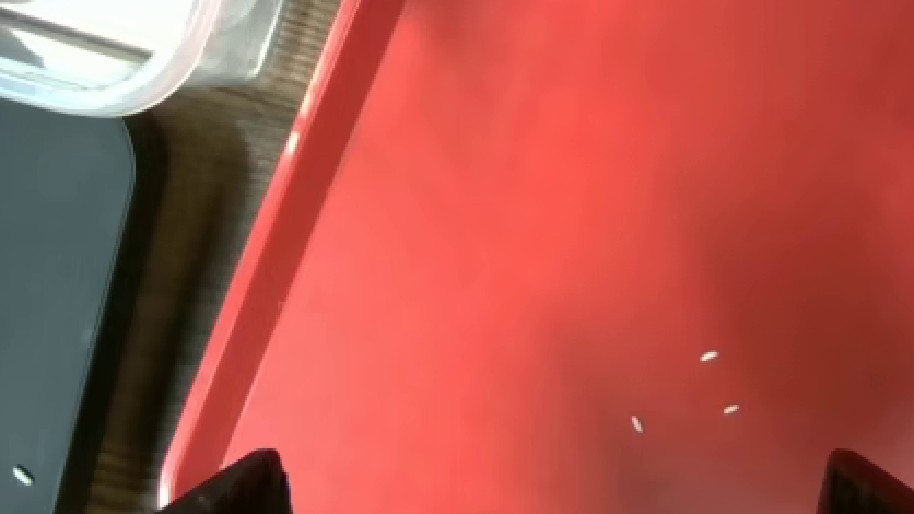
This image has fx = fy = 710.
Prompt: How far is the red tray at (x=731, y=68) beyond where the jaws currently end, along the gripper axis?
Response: 168 mm

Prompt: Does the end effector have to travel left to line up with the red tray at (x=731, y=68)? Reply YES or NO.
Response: NO

